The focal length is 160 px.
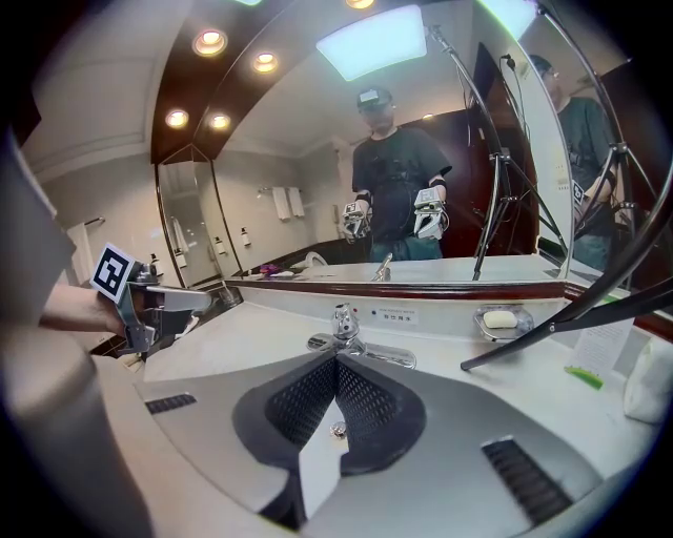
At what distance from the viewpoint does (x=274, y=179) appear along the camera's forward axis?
62.60 inches

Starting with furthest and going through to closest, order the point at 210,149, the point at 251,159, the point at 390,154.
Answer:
1. the point at 251,159
2. the point at 210,149
3. the point at 390,154

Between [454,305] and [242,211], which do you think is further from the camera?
[242,211]

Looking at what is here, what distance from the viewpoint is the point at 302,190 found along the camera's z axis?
6.213ft

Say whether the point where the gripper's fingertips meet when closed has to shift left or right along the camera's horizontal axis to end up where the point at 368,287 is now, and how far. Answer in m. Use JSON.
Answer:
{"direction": "right", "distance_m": 0.077}

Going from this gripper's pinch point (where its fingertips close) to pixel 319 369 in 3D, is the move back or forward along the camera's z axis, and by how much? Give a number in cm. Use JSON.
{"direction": "back", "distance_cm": 2.2}

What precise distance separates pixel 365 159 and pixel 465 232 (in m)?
0.740

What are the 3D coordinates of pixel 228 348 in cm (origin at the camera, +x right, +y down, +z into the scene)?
(-36.0, 25.5, 43.5)

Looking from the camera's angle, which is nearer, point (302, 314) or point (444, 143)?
point (302, 314)

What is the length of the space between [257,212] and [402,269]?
1449mm

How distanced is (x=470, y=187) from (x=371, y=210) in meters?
0.647

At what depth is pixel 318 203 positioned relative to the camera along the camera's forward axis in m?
1.923

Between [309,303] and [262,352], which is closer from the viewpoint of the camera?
[262,352]

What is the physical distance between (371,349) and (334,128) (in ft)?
7.233

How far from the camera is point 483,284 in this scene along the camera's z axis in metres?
0.229

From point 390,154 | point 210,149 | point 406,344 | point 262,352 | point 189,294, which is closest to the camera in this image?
point 189,294

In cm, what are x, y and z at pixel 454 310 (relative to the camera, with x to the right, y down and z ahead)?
(23.1, 7.7, 26.9)

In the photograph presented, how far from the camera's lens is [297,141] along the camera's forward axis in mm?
1577

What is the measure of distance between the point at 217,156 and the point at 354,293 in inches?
65.59

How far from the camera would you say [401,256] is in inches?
33.53

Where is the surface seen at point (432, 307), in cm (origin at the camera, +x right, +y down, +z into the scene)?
(19.4, 7.3, 29.3)

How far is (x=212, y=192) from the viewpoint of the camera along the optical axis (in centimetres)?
109.7

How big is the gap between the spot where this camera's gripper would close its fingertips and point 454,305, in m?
0.284

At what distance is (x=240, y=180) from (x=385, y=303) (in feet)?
5.641

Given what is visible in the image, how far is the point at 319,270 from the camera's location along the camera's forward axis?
1138 mm

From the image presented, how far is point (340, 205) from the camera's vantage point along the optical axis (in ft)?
5.988

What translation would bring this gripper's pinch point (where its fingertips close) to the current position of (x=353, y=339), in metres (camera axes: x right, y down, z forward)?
(0.038, 0.080, 0.186)
